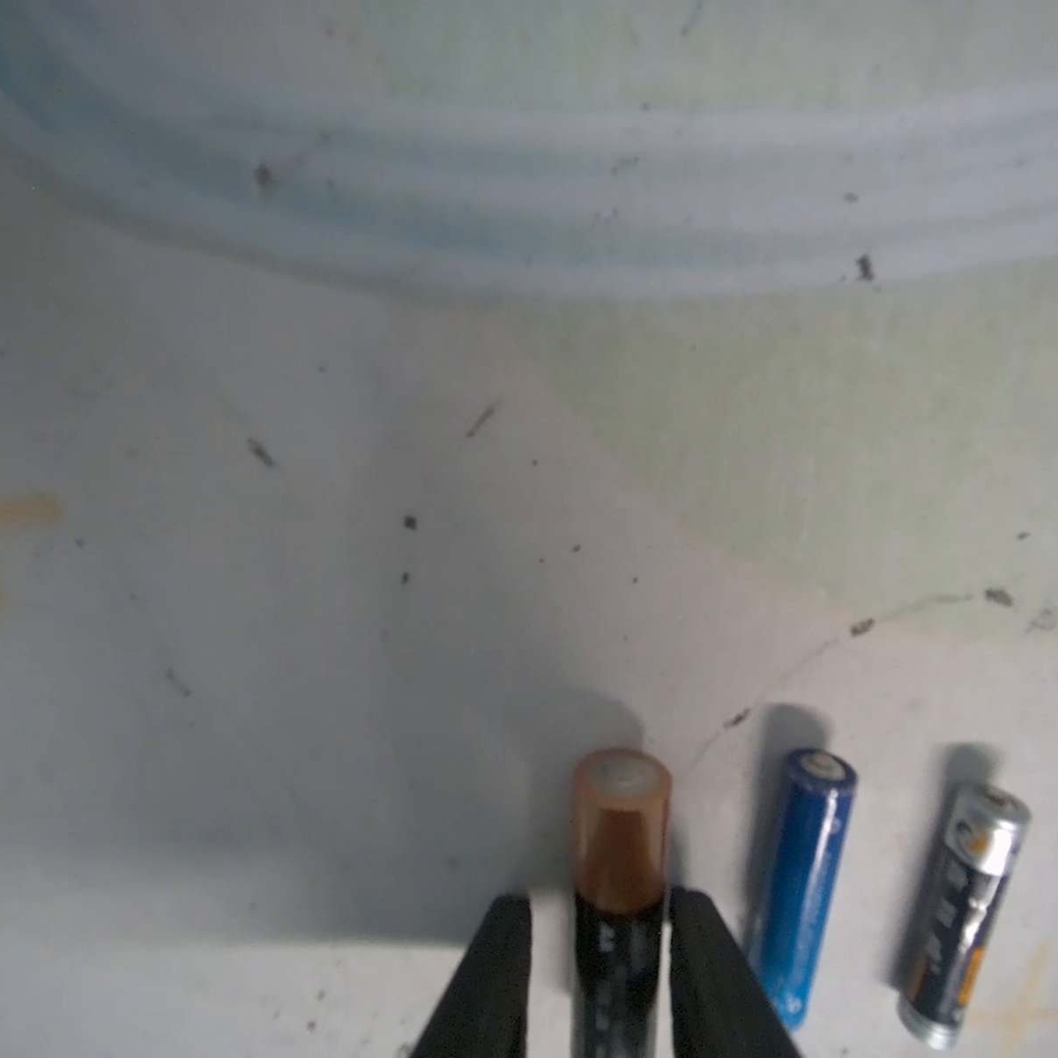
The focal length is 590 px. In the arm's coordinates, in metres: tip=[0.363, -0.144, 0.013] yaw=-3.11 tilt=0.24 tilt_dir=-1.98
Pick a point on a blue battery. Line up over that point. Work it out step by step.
Blue battery: pixel (821, 780)
Spot straight below the gripper: (602, 893)
Error right in the picture ≈ 0.031 m
Error up in the picture ≈ 0.023 m
Picture right, in the arm's axes = (cos(yaw), sin(yaw)) = (cos(-3.11), sin(-3.11)) = (-1.000, -0.032)
Picture up, in the arm's axes = (-sin(yaw), cos(yaw)) = (0.032, -1.000)
Move = error right * picture right + error up * picture up = 0.031 * (-1.000, -0.032) + 0.023 * (0.032, -1.000) = (-0.030, -0.024) m
Target = tip + move = (0.363, -0.144) + (-0.030, -0.024) = (0.333, -0.168) m
Length of the move = sqrt((-0.030)^2 + (-0.024)^2) = 0.038 m
Lined up before moving (within 0.02 m)? 0.038 >= 0.02, so no
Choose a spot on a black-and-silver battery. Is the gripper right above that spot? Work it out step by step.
Black-and-silver battery: pixel (979, 843)
Spot straight below the gripper: (602, 893)
Error right in the picture ≈ 0.056 m
Error up in the picture ≈ 0.011 m
Picture right, in the arm's axes = (cos(yaw), sin(yaw)) = (cos(-3.11), sin(-3.11)) = (-1.000, -0.032)
Picture up, in the arm's axes = (-sin(yaw), cos(yaw)) = (0.032, -1.000)
Move = error right * picture right + error up * picture up = 0.056 * (-1.000, -0.032) + 0.011 * (0.032, -1.000) = (-0.056, -0.013) m
Target = tip + move = (0.363, -0.144) + (-0.056, -0.013) = (0.307, -0.157) m
Length of the move = sqrt((-0.056)^2 + (-0.013)^2) = 0.057 m
Lined up (within 0.02 m)? 0.057 >= 0.02, so no
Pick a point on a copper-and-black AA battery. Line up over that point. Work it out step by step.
Copper-and-black AA battery: pixel (621, 817)
Spot straight below the gripper: (602, 893)
Error right in the picture ≈ 0.001 m
Error up in the picture ≈ 0.021 m
Picture right, in the arm's axes = (cos(yaw), sin(yaw)) = (cos(-3.11), sin(-3.11)) = (-1.000, -0.032)
Picture up, in the arm's axes = (-sin(yaw), cos(yaw)) = (0.032, -1.000)
Move = error right * picture right + error up * picture up = 0.001 * (-1.000, -0.032) + 0.021 * (0.032, -1.000) = (0.000, -0.021) m
Target = tip + move = (0.363, -0.144) + (0.000, -0.021) = (0.363, -0.165) m
Length of the move = sqrt(0.000^2 + (-0.021)^2) = 0.021 m
Lined up before moving (within 0.02 m)? 0.021 >= 0.02, so no
